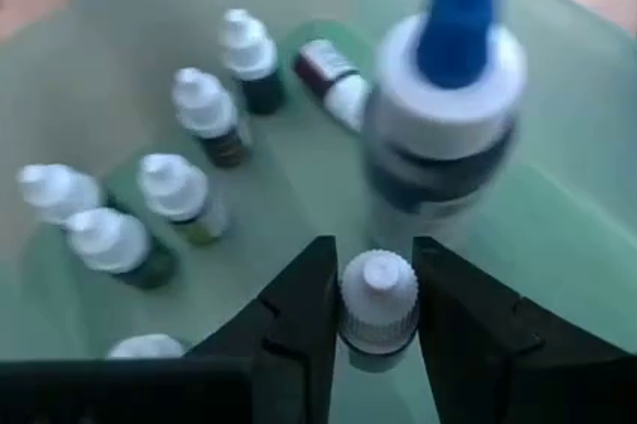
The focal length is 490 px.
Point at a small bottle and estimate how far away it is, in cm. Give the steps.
Location: (182, 198)
Opposite edges: (165, 216), (202, 172)
Size in pixels = √((202 - 165)² + (216 - 172)²) = 57 px
Actual size ≈ 1.7 cm
Depth = focal length × actual size / size in pixels = 490 × 1.7 / 57 = 14.6 cm
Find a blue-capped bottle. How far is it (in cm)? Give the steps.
Location: (451, 63)
Opposite edges: (379, 82), (515, 109)
Size in pixels = √((515 - 379)² + (109 - 82)²) = 139 px
Actual size ≈ 2.6 cm
Depth = focal length × actual size / size in pixels = 490 × 2.6 / 139 = 9.2 cm
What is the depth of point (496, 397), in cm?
6.3
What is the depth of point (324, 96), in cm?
18.8
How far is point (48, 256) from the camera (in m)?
0.182
